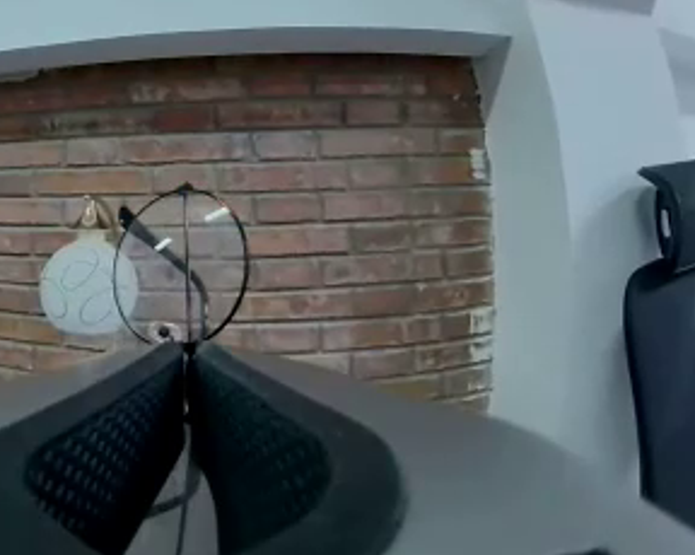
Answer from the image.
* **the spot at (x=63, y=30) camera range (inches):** 14.0
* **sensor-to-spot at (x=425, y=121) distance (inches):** 27.5
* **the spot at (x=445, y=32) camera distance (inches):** 22.0
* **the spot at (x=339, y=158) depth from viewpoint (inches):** 25.8
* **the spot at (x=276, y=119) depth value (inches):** 24.0
